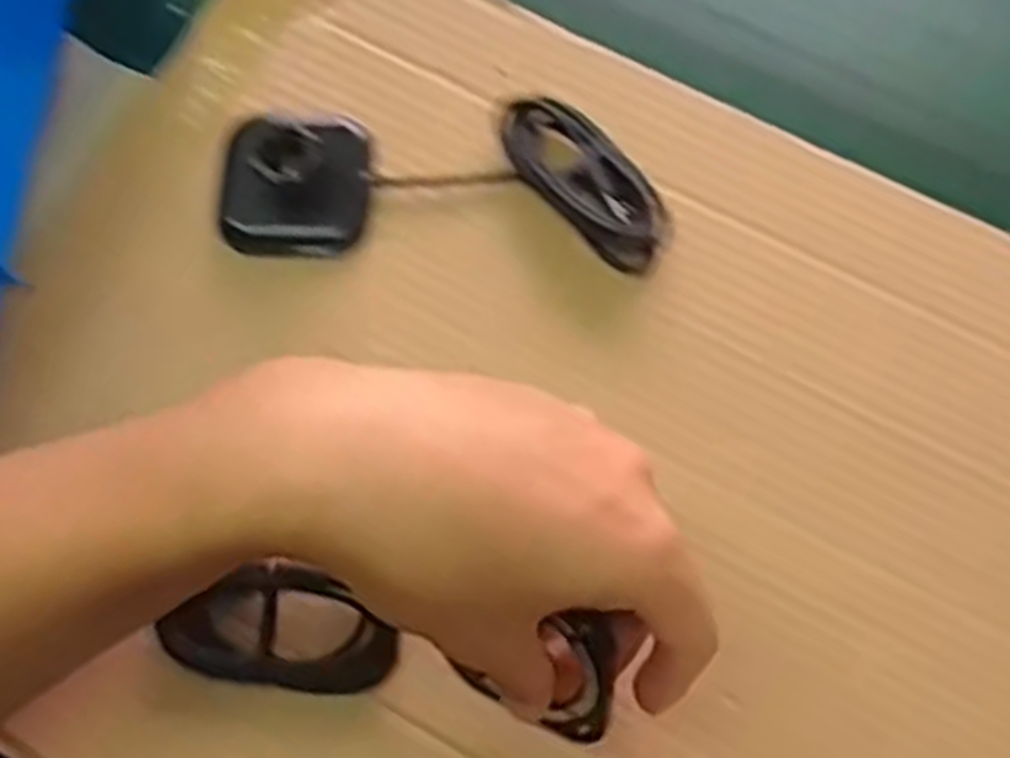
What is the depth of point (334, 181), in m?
0.37
